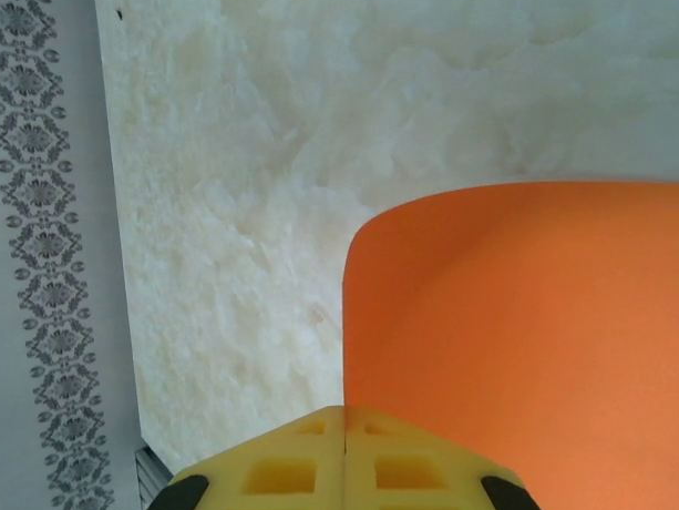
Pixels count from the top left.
What is the depth value of the orange paper seen at column 522, row 326? Use a full sentence. From the viewpoint of this photo, the orange paper seen at column 522, row 326 is 16.1 cm away.
closer one? the spot at column 88, row 119 / the spot at column 316, row 472
Use a full sentence. Of the spot at column 88, row 119 and the spot at column 316, row 472, the shallower in depth is the spot at column 316, row 472.
Report the depth value at the spot at column 644, row 476. Use a full sentence. The camera is separated from the spot at column 644, row 476 by 14.0 cm.
From where this photo was taken, how far away is the spot at column 531, row 390? Use a full sentence. The distance from the camera to the spot at column 531, row 390 is 16.2 cm.
How far away from the viewer does the spot at column 88, row 154 sit? Use a full sentence. From the lens, the spot at column 88, row 154 is about 51.1 cm away.
